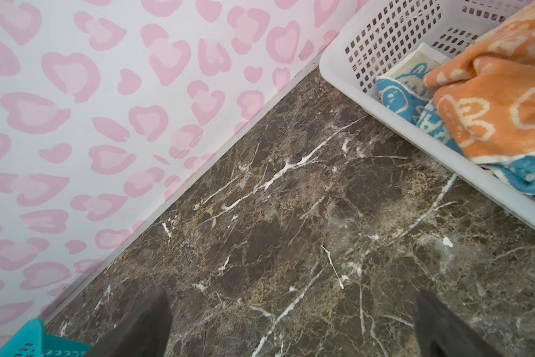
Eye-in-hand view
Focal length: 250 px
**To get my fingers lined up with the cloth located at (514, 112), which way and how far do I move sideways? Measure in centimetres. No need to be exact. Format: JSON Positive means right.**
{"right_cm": 19}

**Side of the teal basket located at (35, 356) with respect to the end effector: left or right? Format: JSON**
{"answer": "left"}

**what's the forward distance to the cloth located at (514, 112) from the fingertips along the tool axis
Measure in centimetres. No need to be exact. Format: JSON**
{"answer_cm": 14}

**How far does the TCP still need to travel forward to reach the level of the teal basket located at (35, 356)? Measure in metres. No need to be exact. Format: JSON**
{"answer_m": 0.13}

